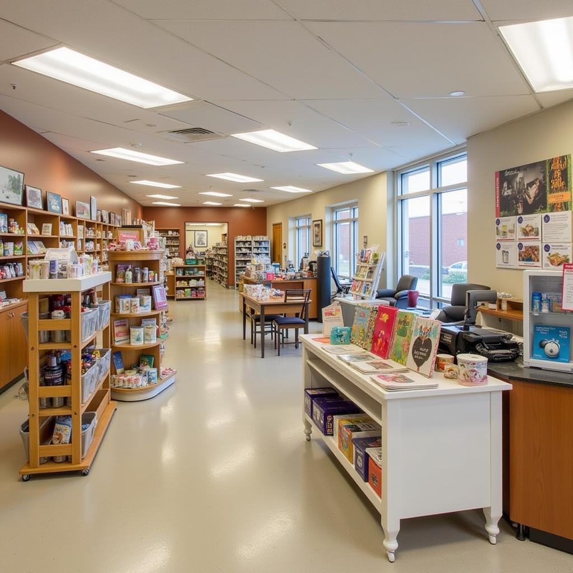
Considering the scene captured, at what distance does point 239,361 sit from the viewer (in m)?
6.42

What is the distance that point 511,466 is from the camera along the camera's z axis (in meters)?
2.40

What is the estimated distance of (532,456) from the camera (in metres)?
2.34

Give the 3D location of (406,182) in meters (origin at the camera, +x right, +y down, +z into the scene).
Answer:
(2.41, -2.08, 8.73)

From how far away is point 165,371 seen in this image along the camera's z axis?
5.32 m

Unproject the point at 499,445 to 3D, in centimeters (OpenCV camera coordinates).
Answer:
(116, 86, 237)

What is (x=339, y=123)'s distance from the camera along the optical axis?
552 cm

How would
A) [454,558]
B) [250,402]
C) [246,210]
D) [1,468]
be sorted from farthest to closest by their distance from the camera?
[246,210]
[250,402]
[1,468]
[454,558]

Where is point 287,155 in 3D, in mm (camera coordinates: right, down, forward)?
(24, -2251, 7496)

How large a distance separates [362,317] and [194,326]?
6535 millimetres

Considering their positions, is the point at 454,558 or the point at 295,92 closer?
the point at 454,558

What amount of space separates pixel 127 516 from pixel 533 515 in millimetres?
2317

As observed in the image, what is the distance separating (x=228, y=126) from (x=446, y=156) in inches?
148

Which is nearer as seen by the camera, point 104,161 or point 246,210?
point 104,161

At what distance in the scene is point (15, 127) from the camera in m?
5.43

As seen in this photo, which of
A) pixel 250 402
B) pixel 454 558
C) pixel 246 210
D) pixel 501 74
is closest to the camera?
pixel 454 558

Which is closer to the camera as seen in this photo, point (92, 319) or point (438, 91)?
point (92, 319)

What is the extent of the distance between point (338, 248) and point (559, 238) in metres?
7.60

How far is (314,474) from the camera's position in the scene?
315 cm

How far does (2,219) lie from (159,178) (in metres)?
5.60

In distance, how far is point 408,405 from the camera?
2260 millimetres

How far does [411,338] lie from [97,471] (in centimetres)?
246

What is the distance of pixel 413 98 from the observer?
15.0ft
